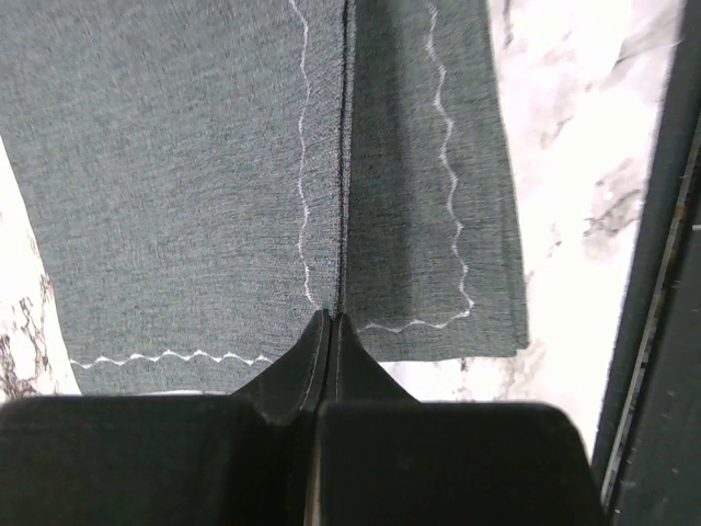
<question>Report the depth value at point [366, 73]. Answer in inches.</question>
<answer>~7.3 inches</answer>
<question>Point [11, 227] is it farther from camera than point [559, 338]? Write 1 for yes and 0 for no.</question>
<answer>1</answer>
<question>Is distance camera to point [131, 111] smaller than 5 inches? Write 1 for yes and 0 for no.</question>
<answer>0</answer>
